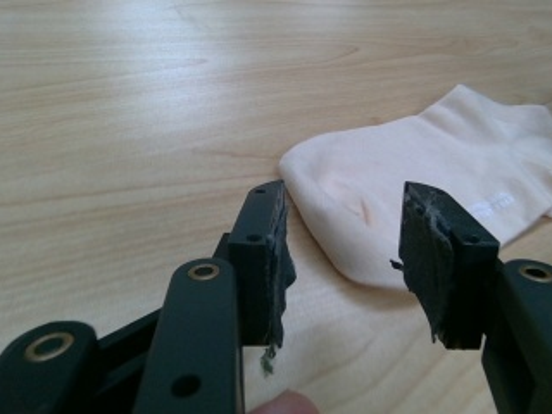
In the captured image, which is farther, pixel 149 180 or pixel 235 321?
pixel 149 180

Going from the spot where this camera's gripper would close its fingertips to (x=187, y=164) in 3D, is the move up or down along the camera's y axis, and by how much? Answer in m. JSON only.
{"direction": "up", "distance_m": 0.024}

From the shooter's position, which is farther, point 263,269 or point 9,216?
point 9,216

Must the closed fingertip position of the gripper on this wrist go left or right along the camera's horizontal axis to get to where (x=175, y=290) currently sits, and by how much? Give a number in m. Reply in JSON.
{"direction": "left", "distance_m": 0.037}

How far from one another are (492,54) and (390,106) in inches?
5.26

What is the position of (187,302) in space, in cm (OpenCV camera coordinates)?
(-1.5, 1.6, 6.5)

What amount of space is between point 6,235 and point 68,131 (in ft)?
0.153

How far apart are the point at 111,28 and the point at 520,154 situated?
228 millimetres

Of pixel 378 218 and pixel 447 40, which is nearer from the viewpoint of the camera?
pixel 378 218

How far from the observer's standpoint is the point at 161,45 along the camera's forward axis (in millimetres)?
192

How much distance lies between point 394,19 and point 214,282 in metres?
0.264

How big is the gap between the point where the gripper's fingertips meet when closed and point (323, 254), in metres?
0.031

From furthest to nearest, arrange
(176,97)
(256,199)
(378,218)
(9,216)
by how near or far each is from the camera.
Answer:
(176,97) > (378,218) > (9,216) > (256,199)

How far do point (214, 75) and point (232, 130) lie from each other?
0.125 ft

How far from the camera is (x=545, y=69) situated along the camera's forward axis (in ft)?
0.902

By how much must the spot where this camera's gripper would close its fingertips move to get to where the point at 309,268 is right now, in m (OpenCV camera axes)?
(-0.007, 0.015, 0.025)

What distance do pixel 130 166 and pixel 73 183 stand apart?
2.0 centimetres

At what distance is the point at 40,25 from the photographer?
0.597ft

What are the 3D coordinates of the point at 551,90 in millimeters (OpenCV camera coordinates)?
(202, -86, 257)

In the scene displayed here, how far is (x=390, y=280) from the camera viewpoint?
13.4 cm

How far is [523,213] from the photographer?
17.4 cm

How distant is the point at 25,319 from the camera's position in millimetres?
111

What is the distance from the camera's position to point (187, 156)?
6.13 inches

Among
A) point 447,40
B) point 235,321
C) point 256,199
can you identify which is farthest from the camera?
point 447,40

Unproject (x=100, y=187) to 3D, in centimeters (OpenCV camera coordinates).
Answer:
(-6.2, -0.7, 14.0)

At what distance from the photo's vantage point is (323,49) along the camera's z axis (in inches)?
8.73

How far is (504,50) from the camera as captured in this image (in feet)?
0.912
